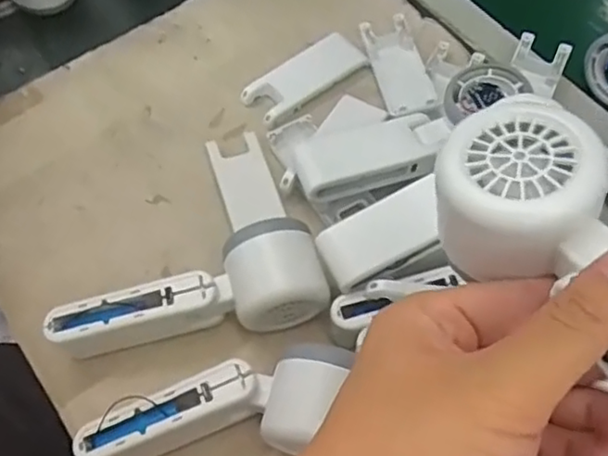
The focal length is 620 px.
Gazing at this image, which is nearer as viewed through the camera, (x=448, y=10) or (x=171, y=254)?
(x=171, y=254)

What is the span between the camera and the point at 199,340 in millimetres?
400

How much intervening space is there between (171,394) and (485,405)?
221 mm

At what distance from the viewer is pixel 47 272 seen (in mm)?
428

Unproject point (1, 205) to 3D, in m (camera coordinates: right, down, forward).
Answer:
(-0.221, -0.017, 0.455)

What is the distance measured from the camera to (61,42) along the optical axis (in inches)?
21.66

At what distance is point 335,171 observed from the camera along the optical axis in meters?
0.41

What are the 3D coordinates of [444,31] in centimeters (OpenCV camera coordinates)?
(11.6, -16.2, 51.5)

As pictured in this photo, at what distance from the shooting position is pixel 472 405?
17.0 centimetres

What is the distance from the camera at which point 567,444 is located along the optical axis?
217mm

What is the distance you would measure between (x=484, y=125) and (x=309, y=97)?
0.909 feet

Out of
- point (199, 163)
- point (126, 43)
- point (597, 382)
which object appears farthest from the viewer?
point (126, 43)

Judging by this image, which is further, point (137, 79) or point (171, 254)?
point (137, 79)

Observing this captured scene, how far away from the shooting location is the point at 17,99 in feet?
1.62

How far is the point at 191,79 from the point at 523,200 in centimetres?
35.8

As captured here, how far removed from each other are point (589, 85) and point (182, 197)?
33.0 centimetres

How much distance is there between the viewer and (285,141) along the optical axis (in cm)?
46.7

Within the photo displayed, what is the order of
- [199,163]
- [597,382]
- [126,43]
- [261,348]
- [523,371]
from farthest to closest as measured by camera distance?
[126,43], [199,163], [261,348], [597,382], [523,371]

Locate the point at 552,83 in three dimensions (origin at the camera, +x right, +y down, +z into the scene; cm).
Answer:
(19.2, -11.1, 48.1)

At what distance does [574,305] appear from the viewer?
0.592 feet

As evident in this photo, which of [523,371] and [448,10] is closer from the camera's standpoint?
[523,371]

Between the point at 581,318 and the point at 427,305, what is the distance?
2.18 inches

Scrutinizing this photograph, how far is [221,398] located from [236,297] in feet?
0.20
